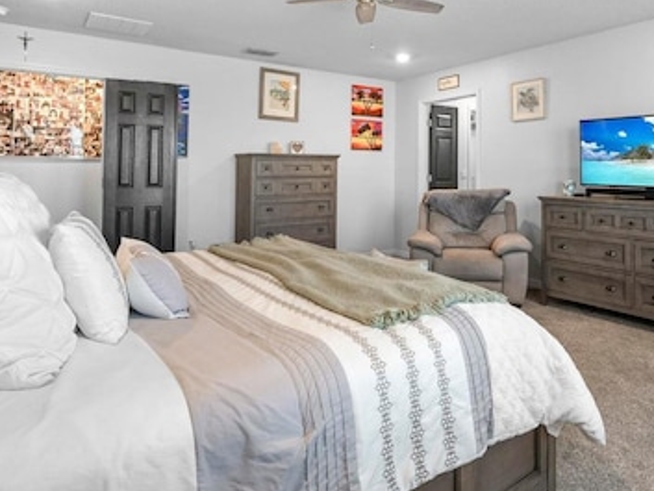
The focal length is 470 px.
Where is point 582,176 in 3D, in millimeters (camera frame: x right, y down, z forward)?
(2341, -623, 3909)

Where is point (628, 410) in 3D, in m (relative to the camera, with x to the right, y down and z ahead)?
(1.53, 0.83, 2.25)

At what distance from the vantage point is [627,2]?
10.2 feet

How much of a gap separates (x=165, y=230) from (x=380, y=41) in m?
2.88

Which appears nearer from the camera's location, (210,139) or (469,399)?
(469,399)

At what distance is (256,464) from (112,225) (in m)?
4.13

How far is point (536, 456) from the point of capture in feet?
5.45

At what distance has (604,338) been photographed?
10.5ft

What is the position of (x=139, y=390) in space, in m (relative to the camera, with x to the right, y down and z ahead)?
(-0.41, 0.32, 1.19)

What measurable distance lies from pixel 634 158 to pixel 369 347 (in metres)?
3.35

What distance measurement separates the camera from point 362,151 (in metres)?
6.29

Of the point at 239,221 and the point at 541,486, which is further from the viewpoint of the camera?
the point at 239,221

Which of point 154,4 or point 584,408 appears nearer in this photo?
point 584,408

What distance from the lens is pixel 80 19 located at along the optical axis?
4.20 meters

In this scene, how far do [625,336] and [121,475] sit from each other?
3373mm

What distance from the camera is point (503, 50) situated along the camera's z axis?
4.62 meters

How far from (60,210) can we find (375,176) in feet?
11.7

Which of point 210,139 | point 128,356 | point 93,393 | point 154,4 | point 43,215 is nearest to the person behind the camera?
point 93,393

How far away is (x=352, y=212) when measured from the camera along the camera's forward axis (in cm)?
631

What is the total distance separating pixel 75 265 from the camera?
5.14 ft

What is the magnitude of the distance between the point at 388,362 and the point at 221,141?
4553mm

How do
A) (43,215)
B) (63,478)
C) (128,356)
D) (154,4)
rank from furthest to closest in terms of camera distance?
(154,4)
(43,215)
(128,356)
(63,478)

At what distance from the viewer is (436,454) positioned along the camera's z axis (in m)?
1.36
